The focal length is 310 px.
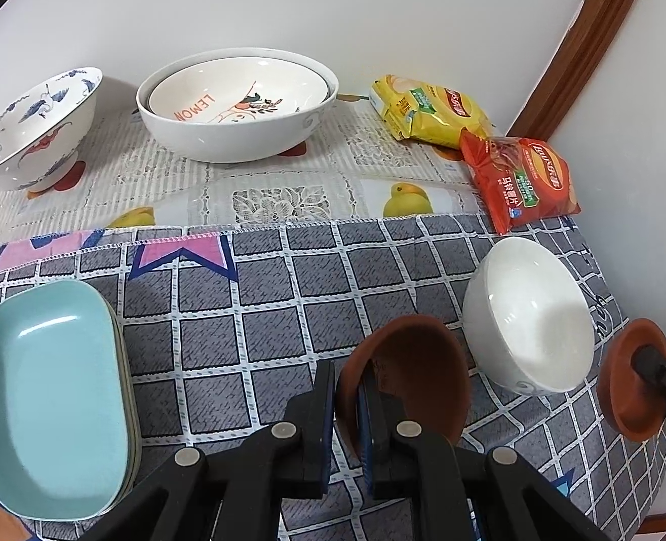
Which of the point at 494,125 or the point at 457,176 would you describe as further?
the point at 494,125

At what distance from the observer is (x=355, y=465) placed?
150 millimetres

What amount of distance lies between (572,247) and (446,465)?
414mm

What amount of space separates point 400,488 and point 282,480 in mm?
28

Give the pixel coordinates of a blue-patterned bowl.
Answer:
[34,136]

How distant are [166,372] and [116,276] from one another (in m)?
0.08

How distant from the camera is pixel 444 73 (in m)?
0.40

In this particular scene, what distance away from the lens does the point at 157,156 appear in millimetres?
265

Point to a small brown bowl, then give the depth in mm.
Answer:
[417, 379], 136 mm

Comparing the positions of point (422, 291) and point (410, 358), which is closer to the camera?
point (410, 358)

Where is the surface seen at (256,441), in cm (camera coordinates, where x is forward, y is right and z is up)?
(6.8, -2.0, -4.3)

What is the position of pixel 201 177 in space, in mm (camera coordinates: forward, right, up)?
(258, -120, 86)

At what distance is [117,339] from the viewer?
13.8 cm

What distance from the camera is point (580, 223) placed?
1.475 feet

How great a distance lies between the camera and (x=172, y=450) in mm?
141

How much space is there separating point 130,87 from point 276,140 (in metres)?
0.25

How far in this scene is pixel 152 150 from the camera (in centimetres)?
26.9

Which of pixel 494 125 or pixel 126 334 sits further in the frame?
pixel 494 125

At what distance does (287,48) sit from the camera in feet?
1.06
